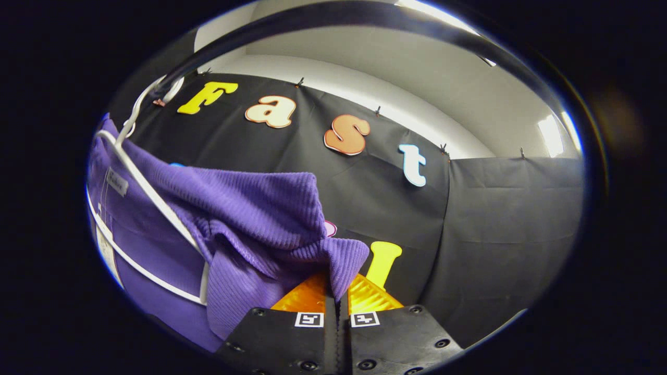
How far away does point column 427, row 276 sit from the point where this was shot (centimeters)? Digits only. 57
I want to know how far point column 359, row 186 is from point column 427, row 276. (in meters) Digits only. 0.55
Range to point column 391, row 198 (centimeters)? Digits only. 67
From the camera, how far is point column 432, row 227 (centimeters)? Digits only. 68
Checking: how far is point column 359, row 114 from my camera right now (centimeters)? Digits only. 83
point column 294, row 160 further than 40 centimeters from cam Yes.
